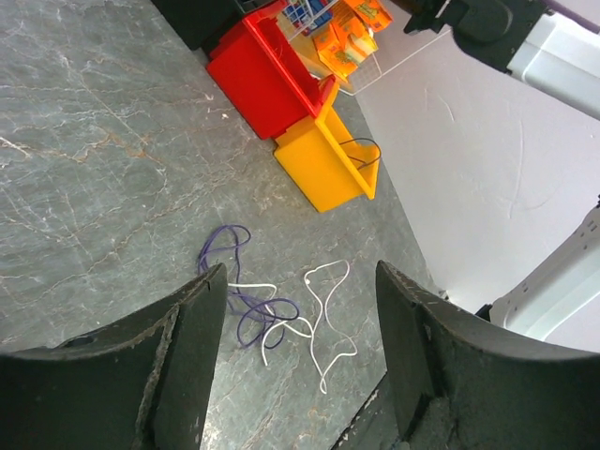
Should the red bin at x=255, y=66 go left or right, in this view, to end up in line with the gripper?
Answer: right
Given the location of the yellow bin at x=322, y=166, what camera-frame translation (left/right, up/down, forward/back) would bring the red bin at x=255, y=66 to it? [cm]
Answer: right 7.2; down 9.6; forward 5.7
